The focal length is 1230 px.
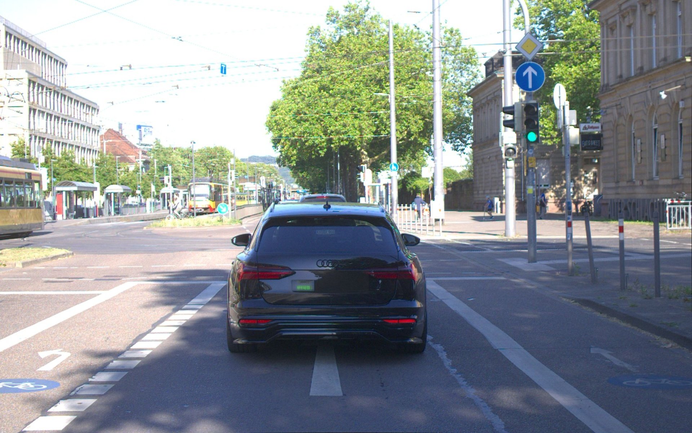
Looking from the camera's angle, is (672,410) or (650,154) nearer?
(672,410)

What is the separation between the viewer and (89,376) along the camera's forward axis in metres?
10.5

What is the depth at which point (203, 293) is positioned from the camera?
62.2 feet

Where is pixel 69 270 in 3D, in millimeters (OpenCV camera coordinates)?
(-5649, 1194, 25400)

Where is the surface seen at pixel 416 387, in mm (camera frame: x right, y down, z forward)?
(584, 1402, 9938)

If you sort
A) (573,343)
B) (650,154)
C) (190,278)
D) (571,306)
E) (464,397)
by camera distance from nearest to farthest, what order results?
(464,397) < (573,343) < (571,306) < (190,278) < (650,154)

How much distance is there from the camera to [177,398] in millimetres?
9341

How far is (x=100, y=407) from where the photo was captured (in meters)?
8.93

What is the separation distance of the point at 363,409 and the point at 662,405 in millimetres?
2179

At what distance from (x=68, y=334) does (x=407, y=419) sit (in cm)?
605

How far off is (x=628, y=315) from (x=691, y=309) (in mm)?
798

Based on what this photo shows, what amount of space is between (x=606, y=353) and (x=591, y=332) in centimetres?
172

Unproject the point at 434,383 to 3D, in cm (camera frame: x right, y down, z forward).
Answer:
(75, 140, 1018)

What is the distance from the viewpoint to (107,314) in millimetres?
15619

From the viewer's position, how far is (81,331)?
44.9 feet

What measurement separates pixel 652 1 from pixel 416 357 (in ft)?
136

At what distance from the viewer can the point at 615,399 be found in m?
9.24

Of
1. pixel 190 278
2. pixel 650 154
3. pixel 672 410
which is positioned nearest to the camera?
pixel 672 410

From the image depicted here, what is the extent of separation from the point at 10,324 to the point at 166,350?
3.27 m

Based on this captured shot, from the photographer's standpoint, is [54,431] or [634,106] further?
[634,106]

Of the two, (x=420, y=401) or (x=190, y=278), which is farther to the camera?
(x=190, y=278)

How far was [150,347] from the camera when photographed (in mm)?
12335

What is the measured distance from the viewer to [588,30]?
7521 centimetres
